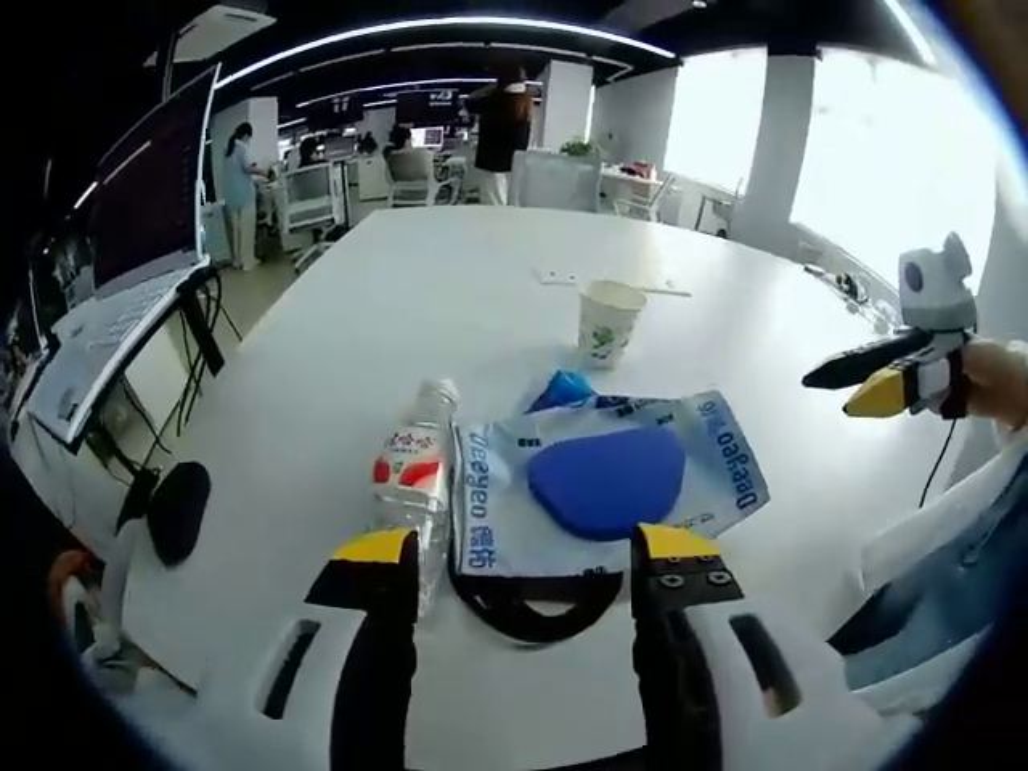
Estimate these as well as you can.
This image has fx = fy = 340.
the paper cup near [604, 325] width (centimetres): 5.7
